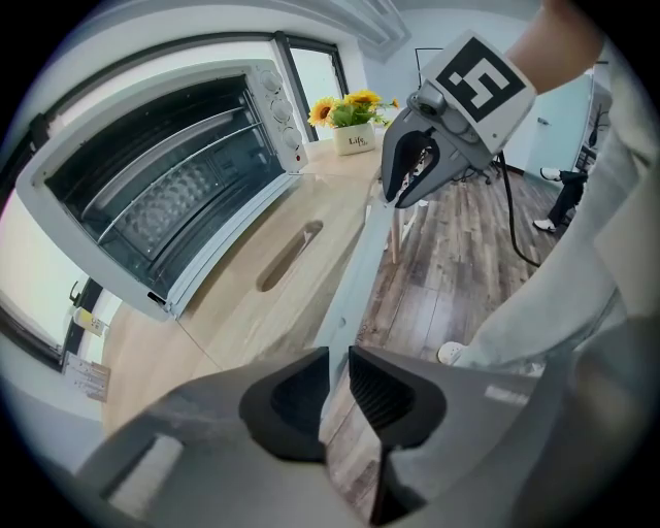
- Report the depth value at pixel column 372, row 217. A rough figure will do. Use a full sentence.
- From where the picture was taken, pixel column 372, row 217 is about 0.18 metres away.
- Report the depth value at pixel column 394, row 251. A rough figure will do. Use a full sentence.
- From where the picture was taken, pixel column 394, row 251 is about 0.95 metres away.
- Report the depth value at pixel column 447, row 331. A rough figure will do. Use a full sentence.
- From where the picture was taken, pixel column 447, row 331 is about 0.69 metres away.
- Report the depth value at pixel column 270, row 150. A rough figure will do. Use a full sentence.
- From where the picture was taken, pixel column 270, row 150 is about 0.25 metres away.
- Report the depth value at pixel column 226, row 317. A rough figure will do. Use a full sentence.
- From where the picture was taken, pixel column 226, row 317 is about 0.15 metres away.
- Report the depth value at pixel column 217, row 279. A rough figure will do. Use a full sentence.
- From where the picture was taken, pixel column 217, row 279 is about 0.19 metres away.
